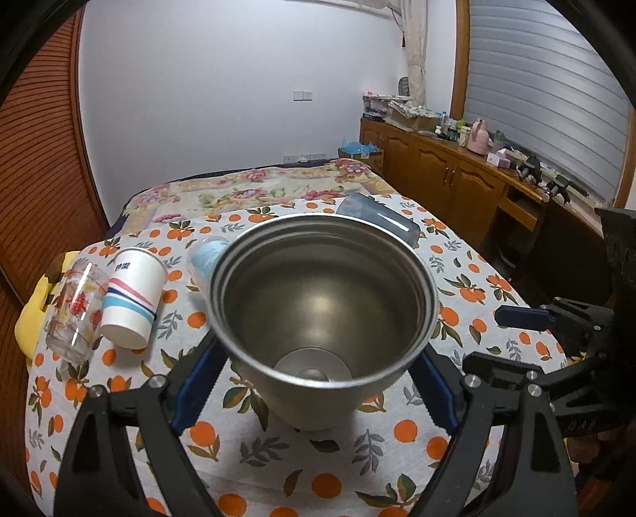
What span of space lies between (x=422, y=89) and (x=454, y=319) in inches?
86.50

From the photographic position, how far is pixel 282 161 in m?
2.089

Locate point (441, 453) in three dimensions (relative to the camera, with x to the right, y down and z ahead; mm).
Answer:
(101, 152, 132)

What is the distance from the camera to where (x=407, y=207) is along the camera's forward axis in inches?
17.52

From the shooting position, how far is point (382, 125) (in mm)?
1753

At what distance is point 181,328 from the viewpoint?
214 millimetres

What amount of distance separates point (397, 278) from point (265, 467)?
0.522 ft

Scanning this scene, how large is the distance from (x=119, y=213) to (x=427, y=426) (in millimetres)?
2587

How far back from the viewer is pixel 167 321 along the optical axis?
216 mm

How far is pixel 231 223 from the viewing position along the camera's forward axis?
364 mm

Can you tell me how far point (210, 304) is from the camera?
0.077m

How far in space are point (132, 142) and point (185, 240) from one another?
78.69 inches

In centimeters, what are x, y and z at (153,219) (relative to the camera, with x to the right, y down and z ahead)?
(-67.5, -18.7, 83.8)

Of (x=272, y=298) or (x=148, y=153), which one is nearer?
(x=272, y=298)

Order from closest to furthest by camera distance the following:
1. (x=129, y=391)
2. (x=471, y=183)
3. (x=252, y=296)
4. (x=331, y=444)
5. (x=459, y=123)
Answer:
(x=129, y=391)
(x=252, y=296)
(x=331, y=444)
(x=471, y=183)
(x=459, y=123)

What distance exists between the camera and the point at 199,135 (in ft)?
5.443

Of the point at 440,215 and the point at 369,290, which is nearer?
the point at 369,290

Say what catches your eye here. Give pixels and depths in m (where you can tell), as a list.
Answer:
- wooden cabinet (457,183): 1.264 m
- floral glass (76,310)
- inverted paper cup (133,298): 0.174 m
- cream steel tumbler (322,310): 0.144 m
